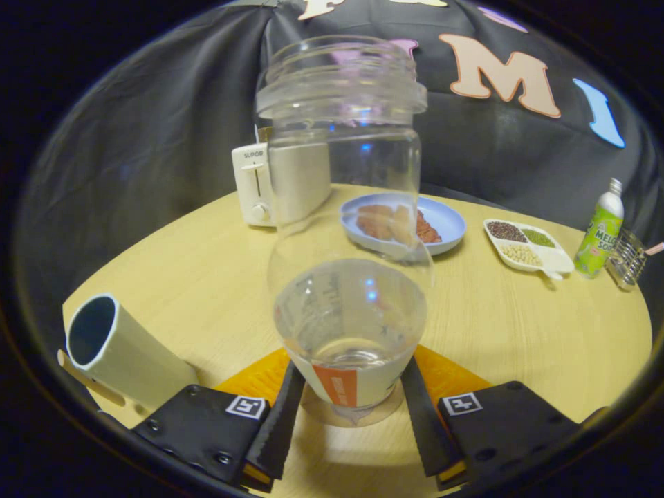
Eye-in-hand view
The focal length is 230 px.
The surface at (281, 365) is how far from the surface at (196, 158)? (in m) Answer: 0.893
how far away is the surface at (525, 250) from the camera in this shot
(in m) Answer: 0.255
How much further away from here is the surface at (431, 154) than the surface at (426, 239)? (in m) Answer: 0.286
Which is further into the scene, the surface at (530, 333) or the surface at (281, 365)? Answer: surface at (530, 333)
